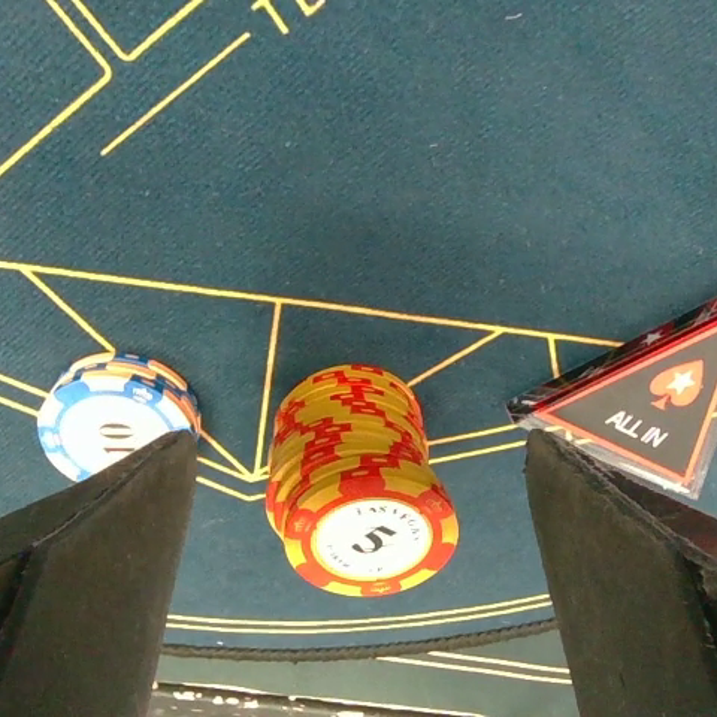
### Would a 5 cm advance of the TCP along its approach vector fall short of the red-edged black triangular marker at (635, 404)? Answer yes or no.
No.

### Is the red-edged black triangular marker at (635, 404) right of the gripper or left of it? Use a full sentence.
To reach the red-edged black triangular marker at (635, 404), the hand has to go right.

